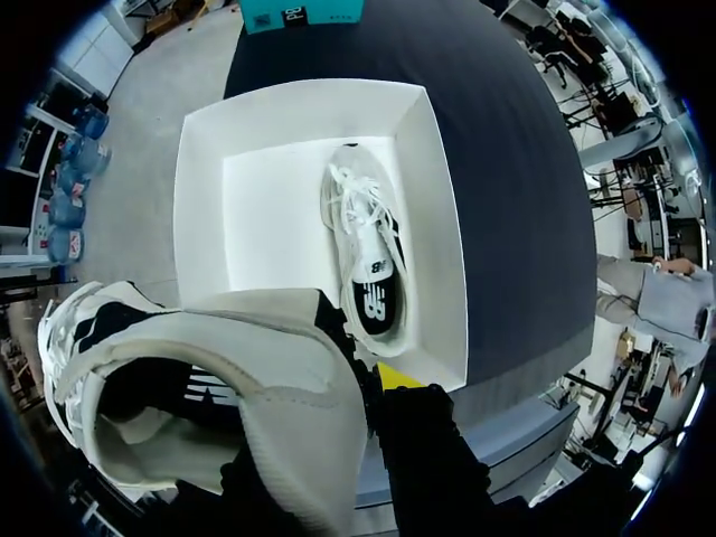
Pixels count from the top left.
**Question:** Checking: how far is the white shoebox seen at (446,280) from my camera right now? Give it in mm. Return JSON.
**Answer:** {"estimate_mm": 272}

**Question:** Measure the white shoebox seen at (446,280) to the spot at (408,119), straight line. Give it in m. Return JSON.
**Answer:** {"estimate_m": 0.237}

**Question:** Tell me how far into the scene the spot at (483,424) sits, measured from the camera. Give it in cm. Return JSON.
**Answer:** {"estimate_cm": 41.9}

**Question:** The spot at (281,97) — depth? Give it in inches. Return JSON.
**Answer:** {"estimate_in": 8.6}

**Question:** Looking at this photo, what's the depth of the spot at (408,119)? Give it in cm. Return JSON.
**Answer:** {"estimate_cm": 28.6}

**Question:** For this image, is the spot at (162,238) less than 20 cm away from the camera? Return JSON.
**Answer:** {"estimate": false}

